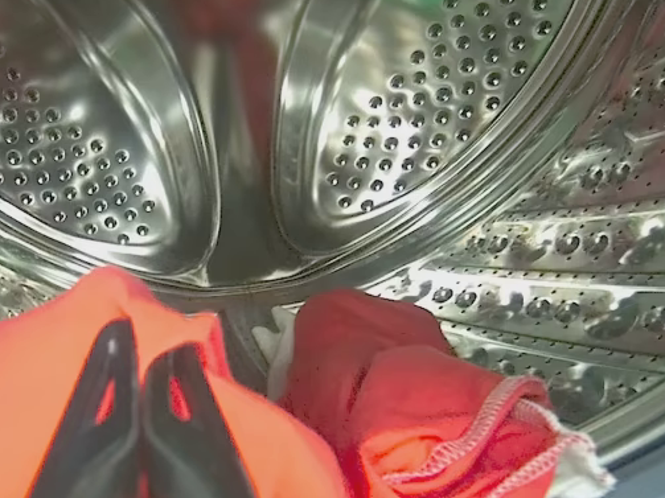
Query: The steel drum at (35, 103) to pixel (295, 62), how far, in cm? A rough figure will do.
Result: My estimate is 16 cm.
Query: What distance separates pixel (406, 448) from pixel (28, 176), in cm? A rough figure will do.
Result: ~30 cm
Query: So how far away from us is the steel drum at (35, 103) in this picture, in cm? A rough figure will do.
Result: The depth is 37 cm.
Query: Estimate how far pixel (443, 134) lies from pixel (629, 13) in the physical scene. Report lengths in cm. A rough figure will do.
Result: Roughly 11 cm in a straight line.
